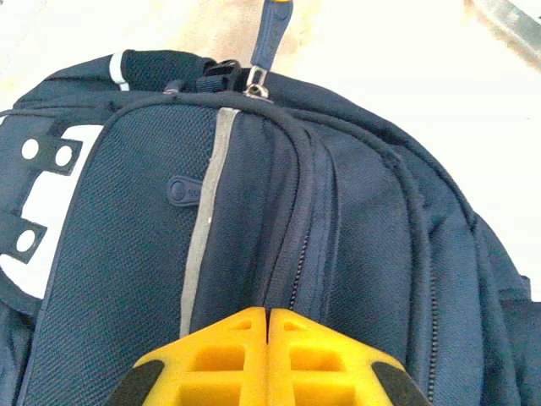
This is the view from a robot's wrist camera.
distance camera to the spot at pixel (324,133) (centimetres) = 14.1
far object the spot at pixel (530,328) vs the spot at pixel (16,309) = spot at pixel (16,309)
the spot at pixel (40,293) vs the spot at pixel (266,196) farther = spot at pixel (40,293)
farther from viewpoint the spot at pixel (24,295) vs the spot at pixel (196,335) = spot at pixel (24,295)
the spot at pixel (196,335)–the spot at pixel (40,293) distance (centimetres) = 16.2
